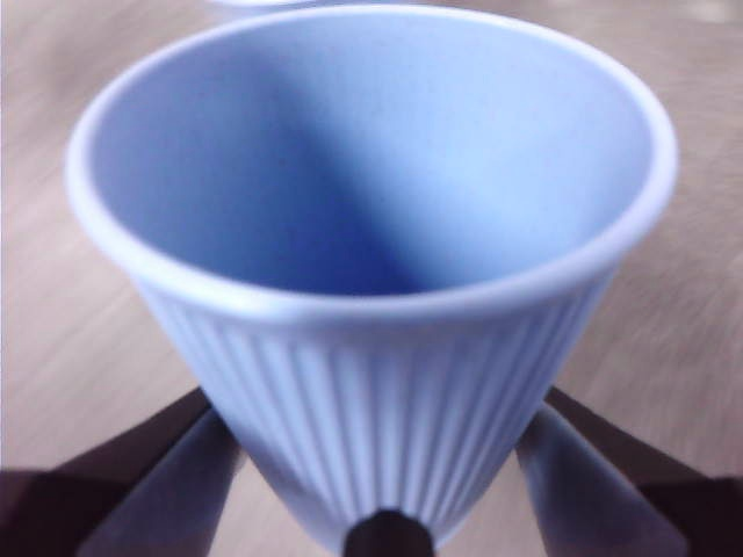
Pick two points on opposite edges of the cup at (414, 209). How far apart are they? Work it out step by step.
Real size: about 7.5 cm
Endpoints: (193, 372), (615, 63)
Apparent size = sqrt((615 - 193)^2 + (372 - 63)^2) = 523 px
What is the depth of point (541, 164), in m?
0.092
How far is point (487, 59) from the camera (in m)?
0.093
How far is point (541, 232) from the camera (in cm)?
9.6
